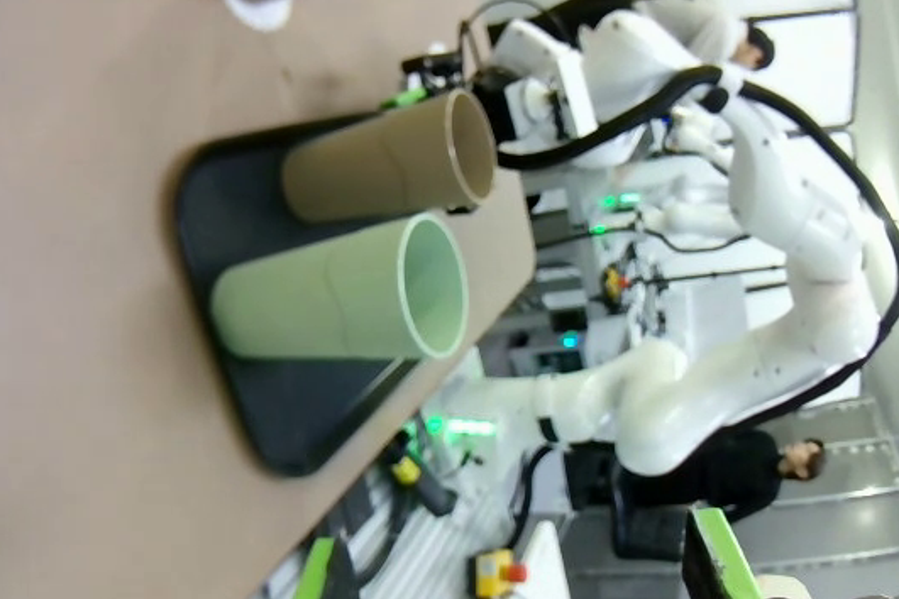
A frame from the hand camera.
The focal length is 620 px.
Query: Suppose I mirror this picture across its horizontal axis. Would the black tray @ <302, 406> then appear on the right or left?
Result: left
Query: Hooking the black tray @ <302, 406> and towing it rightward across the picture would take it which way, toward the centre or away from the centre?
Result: toward the centre
